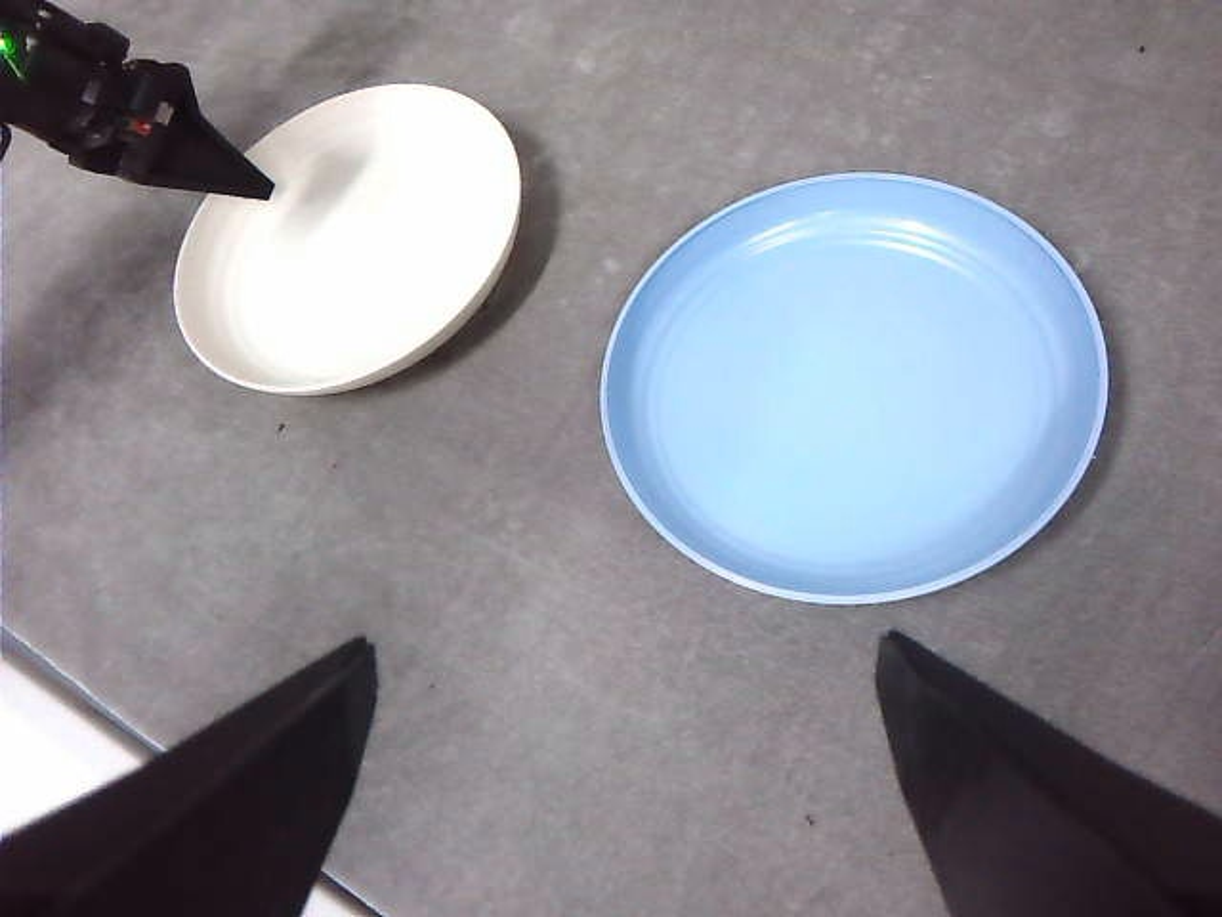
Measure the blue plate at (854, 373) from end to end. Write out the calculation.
True size ≈ 19.8 cm
Endpoints: (602, 388), (1106, 388)
Size in the image = 1106 - 602 = 504 px
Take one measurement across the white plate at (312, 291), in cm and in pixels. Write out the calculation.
True size ≈ 19.1 cm
Endpoints: (219, 373), (483, 109)
Size in the image = √((483 - 219)² + (373 - 109)²) = 373 px
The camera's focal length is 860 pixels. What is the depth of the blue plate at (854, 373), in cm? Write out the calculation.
Distance = focal length · true size / size in the image = 860 · 19.8 / 504 = 33.8 cm
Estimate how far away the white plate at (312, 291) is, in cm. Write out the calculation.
Distance = focal length · true size / size in the image = 860 · 19.1 / 373 = 44.0 cm
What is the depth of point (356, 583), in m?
0.40
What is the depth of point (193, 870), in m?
0.08
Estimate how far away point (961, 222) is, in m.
0.38
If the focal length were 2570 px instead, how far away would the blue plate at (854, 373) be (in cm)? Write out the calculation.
Distance = focal length · true size / size in the image = 2570 · 19.8 / 504 = 101.0 cm
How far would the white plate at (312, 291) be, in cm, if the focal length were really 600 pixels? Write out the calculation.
Distance = focal length · true size / size in the image = 600 · 19.1 / 373 = 30.7 cm
